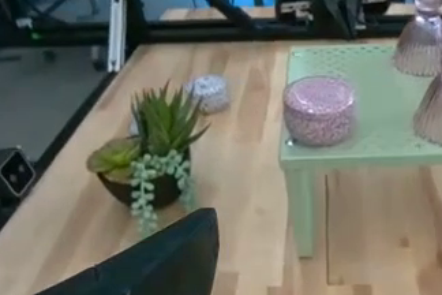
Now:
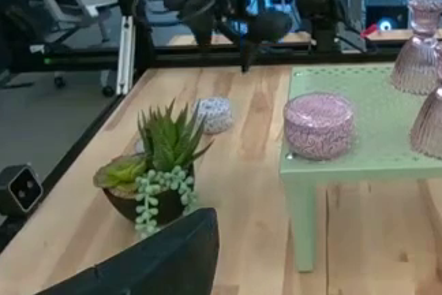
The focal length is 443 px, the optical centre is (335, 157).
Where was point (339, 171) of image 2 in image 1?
[340, 158]
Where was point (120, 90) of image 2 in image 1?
[112, 68]
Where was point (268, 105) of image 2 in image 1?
[264, 84]
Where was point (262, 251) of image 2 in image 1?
[261, 237]
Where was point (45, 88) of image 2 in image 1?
[33, 62]
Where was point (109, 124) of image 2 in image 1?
[101, 104]
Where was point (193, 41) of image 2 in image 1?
[185, 16]
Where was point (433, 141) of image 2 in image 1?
[437, 127]
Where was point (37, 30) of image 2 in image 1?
[22, 4]
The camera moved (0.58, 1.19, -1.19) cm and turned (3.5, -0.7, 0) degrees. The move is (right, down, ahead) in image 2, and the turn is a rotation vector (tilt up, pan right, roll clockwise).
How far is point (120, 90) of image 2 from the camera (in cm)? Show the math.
Same point in image 1: (112, 68)
Lens distortion: small
With the camera's turn undone = (112, 68) rotated by (-3.5, 0.7, 0) degrees = (121, 96)
Disparity in y = 96 − 90 = 6 px, too small to triangulate
Depth by eye ≈ 79.9 cm
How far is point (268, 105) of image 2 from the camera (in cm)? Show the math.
Same point in image 1: (264, 84)
Lens distortion: small
With the camera's turn undone = (264, 84) rotated by (-3.5, 0.7, 0) degrees = (270, 112)
Disparity in y = 112 − 105 = 7 px, too small to triangulate
Depth by eye ≈ 76.3 cm
